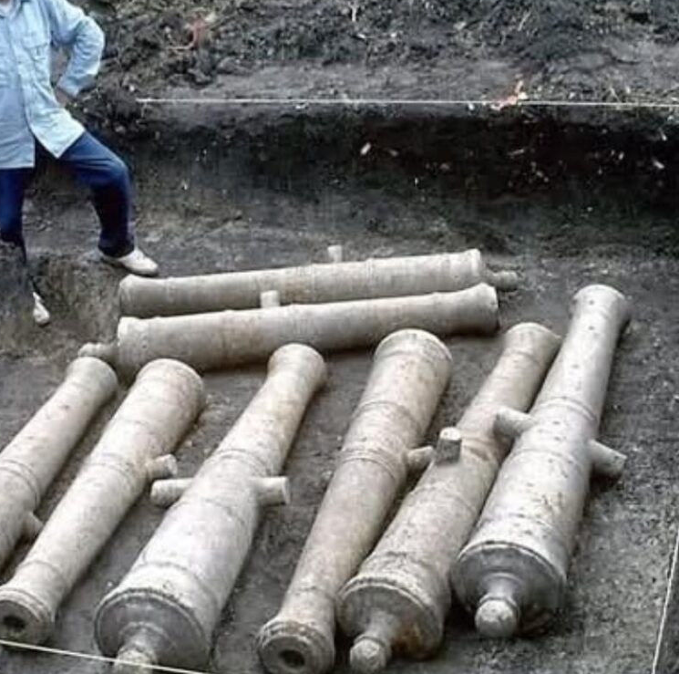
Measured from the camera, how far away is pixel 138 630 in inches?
249

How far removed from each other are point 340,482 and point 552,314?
2825mm

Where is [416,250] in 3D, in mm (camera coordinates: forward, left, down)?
(10599, -563, -630)

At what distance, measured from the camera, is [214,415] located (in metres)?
8.66

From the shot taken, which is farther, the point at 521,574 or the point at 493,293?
the point at 493,293

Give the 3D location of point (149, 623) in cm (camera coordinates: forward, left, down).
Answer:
(632, 82, 124)

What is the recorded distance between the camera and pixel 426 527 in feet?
21.9

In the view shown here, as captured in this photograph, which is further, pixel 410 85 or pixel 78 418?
pixel 410 85

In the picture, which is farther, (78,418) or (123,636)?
(78,418)

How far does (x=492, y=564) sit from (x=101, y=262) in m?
4.72

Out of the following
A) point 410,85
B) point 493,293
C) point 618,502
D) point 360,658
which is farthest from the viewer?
point 410,85

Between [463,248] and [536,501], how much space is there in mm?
4133

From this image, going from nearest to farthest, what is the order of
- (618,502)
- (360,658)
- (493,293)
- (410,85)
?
1. (360,658)
2. (618,502)
3. (493,293)
4. (410,85)

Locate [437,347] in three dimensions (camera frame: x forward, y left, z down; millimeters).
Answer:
(8340, -557, 62)

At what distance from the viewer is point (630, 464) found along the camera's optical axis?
781 cm

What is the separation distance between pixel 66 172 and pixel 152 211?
74cm

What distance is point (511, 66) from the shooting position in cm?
1134

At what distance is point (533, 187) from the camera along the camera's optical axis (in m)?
10.6

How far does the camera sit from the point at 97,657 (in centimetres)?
636

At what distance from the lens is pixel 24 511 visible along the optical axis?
751 centimetres

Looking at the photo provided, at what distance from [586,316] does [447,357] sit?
867mm

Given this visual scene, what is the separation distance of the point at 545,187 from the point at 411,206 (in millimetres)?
1000

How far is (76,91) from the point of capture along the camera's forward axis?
9565 mm
